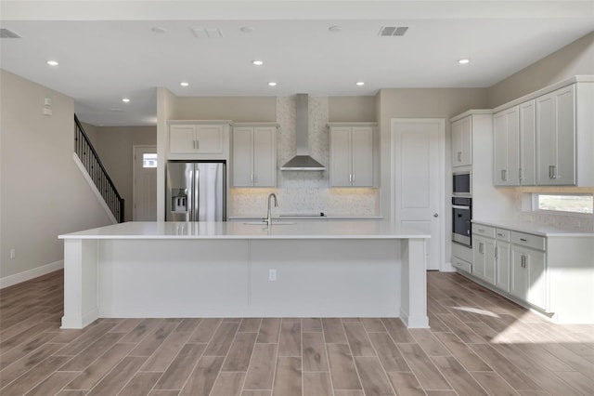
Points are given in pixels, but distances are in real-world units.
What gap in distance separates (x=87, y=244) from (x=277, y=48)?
280 cm

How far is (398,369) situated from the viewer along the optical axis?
8.06 ft

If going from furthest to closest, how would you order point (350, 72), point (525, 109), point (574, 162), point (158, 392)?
1. point (350, 72)
2. point (525, 109)
3. point (574, 162)
4. point (158, 392)

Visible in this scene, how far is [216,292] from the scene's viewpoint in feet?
11.4

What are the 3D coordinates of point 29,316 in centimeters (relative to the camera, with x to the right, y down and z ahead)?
(-268, 119, 354)

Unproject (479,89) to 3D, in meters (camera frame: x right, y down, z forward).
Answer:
(2.90, -1.72, 5.60)

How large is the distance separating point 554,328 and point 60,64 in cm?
615

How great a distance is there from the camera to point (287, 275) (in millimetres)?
3496

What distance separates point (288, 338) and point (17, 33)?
3976 mm

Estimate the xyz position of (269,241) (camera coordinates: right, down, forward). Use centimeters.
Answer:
(-27, 43, 349)

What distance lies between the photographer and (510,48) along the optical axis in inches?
156

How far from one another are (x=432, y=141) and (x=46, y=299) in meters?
5.67

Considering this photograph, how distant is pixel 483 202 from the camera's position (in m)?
4.86

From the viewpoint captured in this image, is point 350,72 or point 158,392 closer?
point 158,392

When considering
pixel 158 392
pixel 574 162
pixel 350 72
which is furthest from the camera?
pixel 350 72

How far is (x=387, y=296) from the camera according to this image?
3.48 m

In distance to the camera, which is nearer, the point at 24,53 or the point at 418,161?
the point at 24,53

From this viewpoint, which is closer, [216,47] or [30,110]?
[216,47]

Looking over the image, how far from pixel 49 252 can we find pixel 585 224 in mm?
7069

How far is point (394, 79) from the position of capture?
5.10m

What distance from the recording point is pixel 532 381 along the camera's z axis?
2307mm

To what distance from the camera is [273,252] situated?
350 cm

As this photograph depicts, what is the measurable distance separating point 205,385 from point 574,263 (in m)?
3.42
